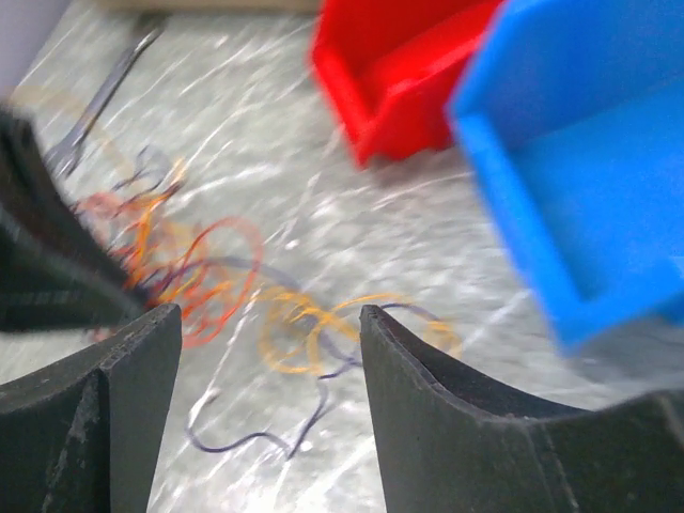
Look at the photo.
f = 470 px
Would moving the gripper 140 mm in its pointing direction leave it still before the glossy red plastic bin at [395, 47]?

Yes

quick check: the glossy red plastic bin at [395, 47] left or right of the tool tip

Right

On which side, left or right, of the fingers is the blue bin at [590, 106]?

Right

In the approach direction, what's the distance between the fingertips and the blue bin at [590, 106]?

171 mm

